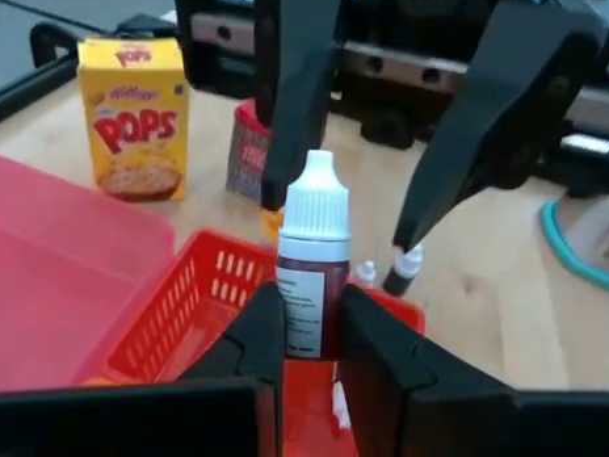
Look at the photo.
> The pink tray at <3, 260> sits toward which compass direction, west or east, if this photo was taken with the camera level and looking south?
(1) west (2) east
2
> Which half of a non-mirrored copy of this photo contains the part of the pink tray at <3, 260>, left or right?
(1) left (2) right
1
